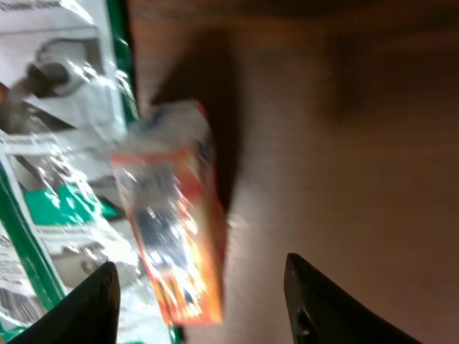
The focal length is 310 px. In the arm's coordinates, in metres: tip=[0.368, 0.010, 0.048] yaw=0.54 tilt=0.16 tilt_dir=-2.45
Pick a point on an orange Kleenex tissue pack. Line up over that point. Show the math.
Orange Kleenex tissue pack: pixel (163, 156)
Going straight down, the gripper lands at: (197, 264)
Offset right in the picture ≈ -0.009 m
Offset up in the picture ≈ 0.039 m
Picture right, in the arm's axes = (cos(yaw), sin(yaw)) = (cos(0.54), sin(0.54)) = (0.858, 0.514)
Picture up, in the arm's axes = (-sin(yaw), cos(yaw)) = (-0.514, 0.858)
Move = offset right × picture right + offset up × picture up = -0.009 × (0.858, 0.514) + 0.039 × (-0.514, 0.858) = (-0.028, 0.029) m
Target = tip + move = (0.368, 0.010) + (-0.028, 0.029) = (0.340, 0.039) m
Length of the move = √((-0.028)² + 0.029²) = 0.040 m
Already lined up (within 0.02 m)? 0.040 ≥ 0.02, so no
